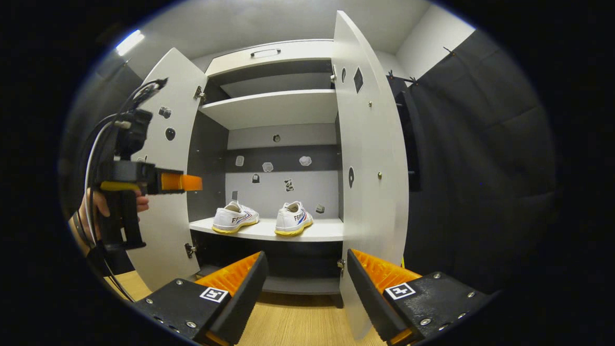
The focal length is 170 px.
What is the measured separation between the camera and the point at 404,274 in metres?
0.081

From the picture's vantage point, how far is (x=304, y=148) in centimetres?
69.5

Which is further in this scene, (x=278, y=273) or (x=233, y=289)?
(x=278, y=273)

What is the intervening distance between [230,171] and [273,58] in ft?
1.844

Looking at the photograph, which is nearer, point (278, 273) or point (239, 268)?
point (239, 268)

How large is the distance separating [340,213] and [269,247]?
34.5 cm

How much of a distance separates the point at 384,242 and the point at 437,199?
35.69 inches

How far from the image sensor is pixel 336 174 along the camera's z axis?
0.677 meters

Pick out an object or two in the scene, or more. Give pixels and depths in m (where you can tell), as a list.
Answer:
- black cloth wall [481, 164]
- handle [265, 52]: 0.455 m

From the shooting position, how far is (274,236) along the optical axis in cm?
39.6

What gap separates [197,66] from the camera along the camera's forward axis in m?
0.395

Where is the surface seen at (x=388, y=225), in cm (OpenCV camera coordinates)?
(8.1, 5.9, 14.5)

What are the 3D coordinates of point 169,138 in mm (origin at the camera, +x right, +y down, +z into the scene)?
(-384, -109, 335)

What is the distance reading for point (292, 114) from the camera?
1.959ft

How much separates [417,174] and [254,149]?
0.875m

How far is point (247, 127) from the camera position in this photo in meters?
0.710

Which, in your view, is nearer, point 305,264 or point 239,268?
point 239,268

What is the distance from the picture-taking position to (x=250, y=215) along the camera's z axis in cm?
49.1
